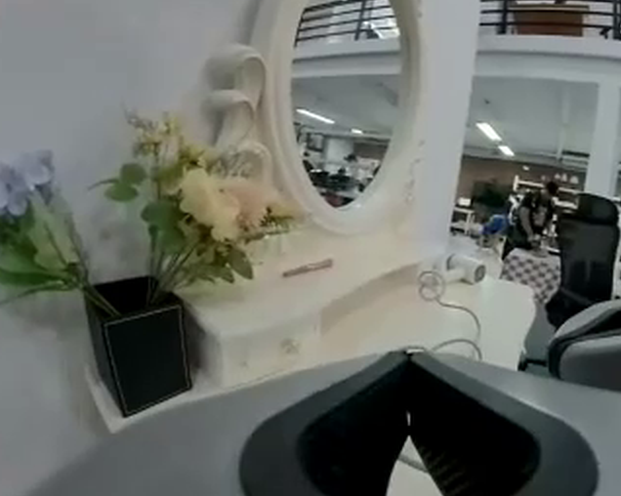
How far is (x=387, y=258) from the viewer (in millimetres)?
693

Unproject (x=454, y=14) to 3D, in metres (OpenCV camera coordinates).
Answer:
(0.500, -0.919, 0.838)

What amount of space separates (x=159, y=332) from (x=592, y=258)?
78.44 inches

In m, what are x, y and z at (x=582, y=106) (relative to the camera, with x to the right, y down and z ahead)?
(3.087, -1.657, 2.200)

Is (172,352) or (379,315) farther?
(379,315)

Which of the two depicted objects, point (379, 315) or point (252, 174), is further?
point (379, 315)

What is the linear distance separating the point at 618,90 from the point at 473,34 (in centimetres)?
215.7

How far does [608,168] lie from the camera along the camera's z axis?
5.712 ft

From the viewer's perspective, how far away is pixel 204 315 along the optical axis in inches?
14.47

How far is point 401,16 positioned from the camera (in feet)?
2.047

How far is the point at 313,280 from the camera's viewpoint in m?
0.524

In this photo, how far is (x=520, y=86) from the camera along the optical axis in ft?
7.923

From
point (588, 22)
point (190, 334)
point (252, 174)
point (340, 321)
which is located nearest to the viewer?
point (190, 334)

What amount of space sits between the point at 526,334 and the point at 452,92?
95.7 centimetres

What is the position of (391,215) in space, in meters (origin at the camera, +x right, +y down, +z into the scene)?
(0.221, -0.089, 0.794)

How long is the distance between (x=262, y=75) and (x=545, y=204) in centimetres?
399.2

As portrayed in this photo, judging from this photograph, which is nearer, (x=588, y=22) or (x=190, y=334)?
(x=190, y=334)

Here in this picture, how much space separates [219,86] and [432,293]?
640mm

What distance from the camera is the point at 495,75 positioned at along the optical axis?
7.856 ft

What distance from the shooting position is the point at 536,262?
2.716 meters

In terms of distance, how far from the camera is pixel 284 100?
434 millimetres

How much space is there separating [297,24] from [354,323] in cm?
53.3

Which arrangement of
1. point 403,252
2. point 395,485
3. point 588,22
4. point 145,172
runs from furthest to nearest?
point 588,22, point 403,252, point 145,172, point 395,485
